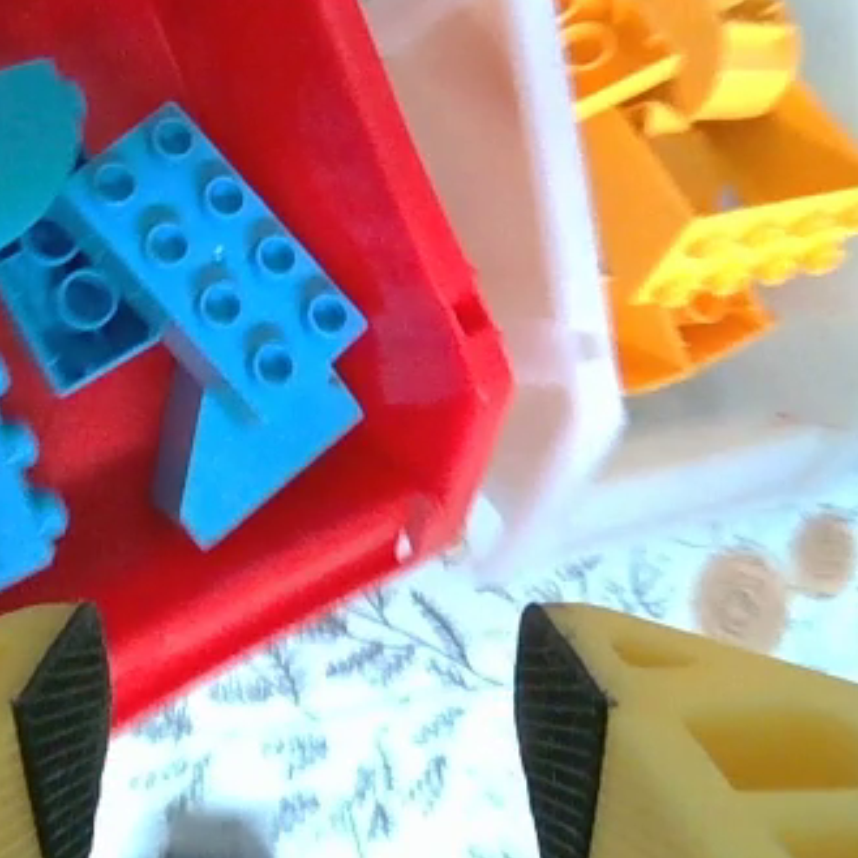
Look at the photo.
Can I get the width of the small blue studded plastic brick @ column 160, row 212? Measure in centimeters. about 3.3 centimeters
how long is the small blue studded plastic brick @ column 160, row 212
Measure in centimeters. about 6.1 centimeters
